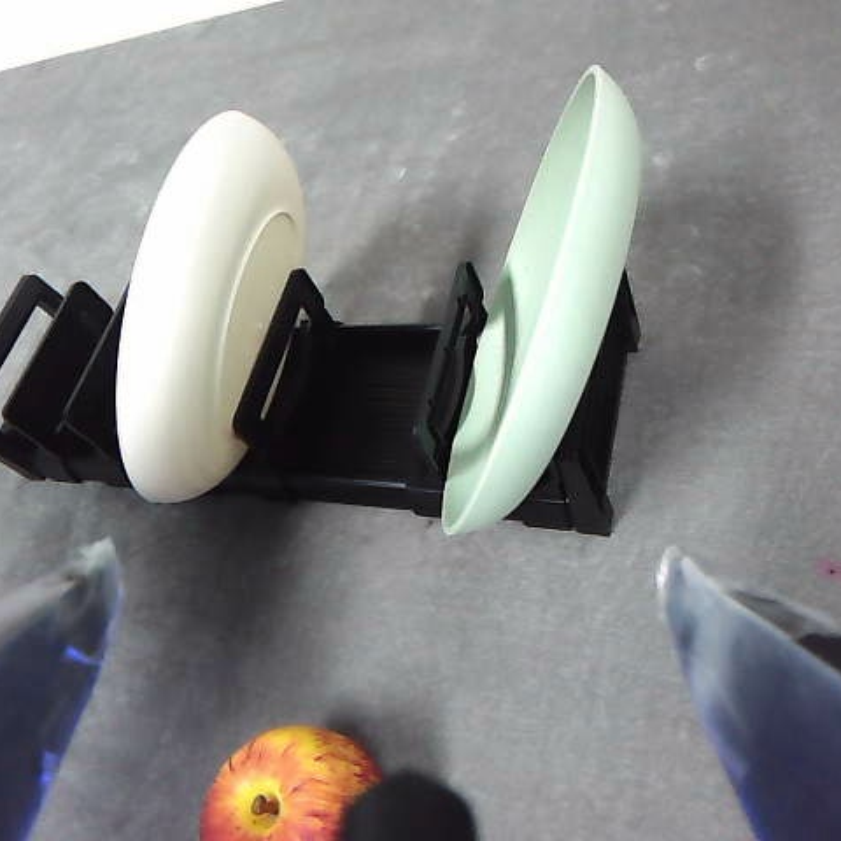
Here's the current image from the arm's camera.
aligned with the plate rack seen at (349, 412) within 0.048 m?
no
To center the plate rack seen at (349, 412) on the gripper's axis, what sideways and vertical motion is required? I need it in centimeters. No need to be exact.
3 cm left; 9 cm down
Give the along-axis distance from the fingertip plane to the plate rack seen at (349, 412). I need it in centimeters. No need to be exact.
roughly 32 cm
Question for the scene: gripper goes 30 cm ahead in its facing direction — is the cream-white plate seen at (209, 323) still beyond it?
no
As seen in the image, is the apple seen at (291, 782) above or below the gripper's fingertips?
below
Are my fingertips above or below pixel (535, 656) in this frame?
above
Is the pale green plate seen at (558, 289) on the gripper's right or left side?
right
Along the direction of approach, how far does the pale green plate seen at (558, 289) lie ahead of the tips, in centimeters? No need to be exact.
roughly 13 cm
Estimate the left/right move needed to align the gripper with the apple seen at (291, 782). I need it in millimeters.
39 mm left
